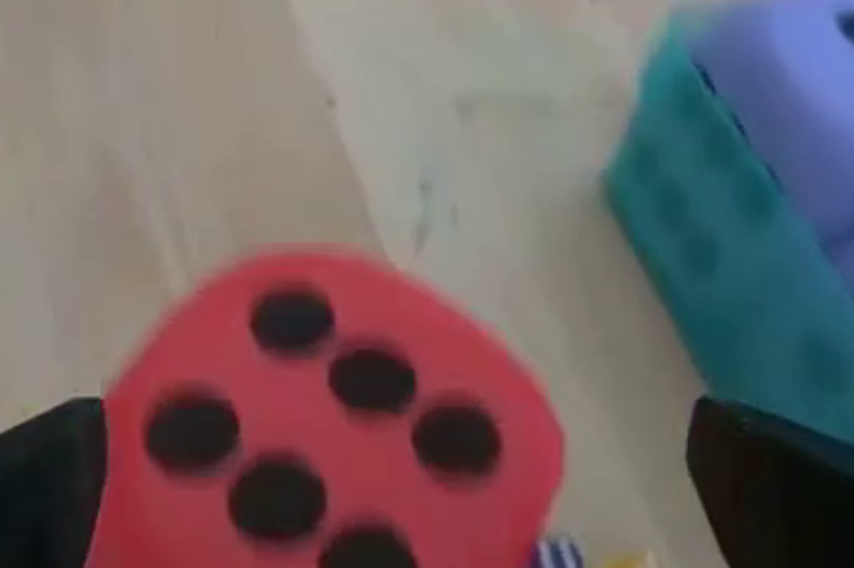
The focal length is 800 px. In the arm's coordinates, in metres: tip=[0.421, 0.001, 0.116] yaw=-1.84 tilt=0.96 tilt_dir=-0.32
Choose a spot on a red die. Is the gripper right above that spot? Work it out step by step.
Red die: pixel (334, 429)
Going straight down, the gripper lands at: (372, 508)
Gap right in the image ≈ -0.007 m
Gap up in the image ≈ 0.014 m
Image right, in the arm's axes = (cos(yaw), sin(yaw)) = (cos(-1.84), sin(-1.84)) = (-0.266, -0.964)
Image up, in the arm's axes = (-sin(yaw), cos(yaw)) = (0.964, -0.266)
Move = gap right · image right + gap up · image up = -0.007 · (-0.266, -0.964) + 0.014 · (0.964, -0.266) = (0.015, 0.003) m
Goal = tip + move = (0.421, 0.001) + (0.015, 0.003) = (0.436, 0.004) m
Length of the move = √(0.015² + 0.003²) = 0.015 m
Lined up (within 0.02 m)? 0.015 < 0.02, so yes
